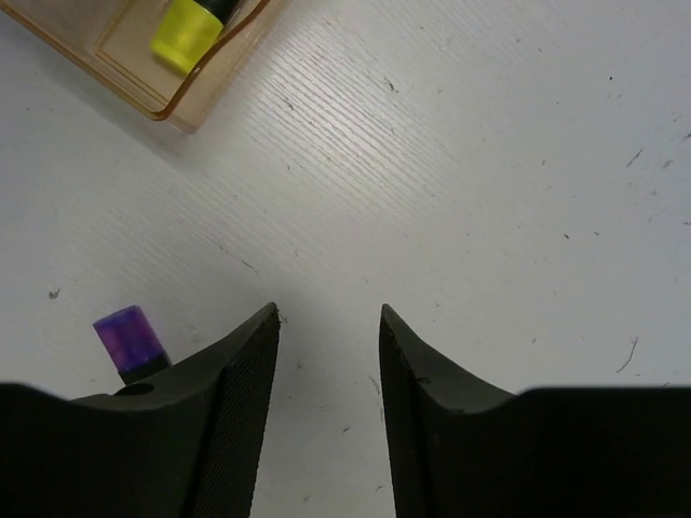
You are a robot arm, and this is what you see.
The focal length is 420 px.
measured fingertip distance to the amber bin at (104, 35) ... 208 mm
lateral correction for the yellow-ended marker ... 75 mm left
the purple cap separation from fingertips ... 154 mm
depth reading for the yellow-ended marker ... 218 mm
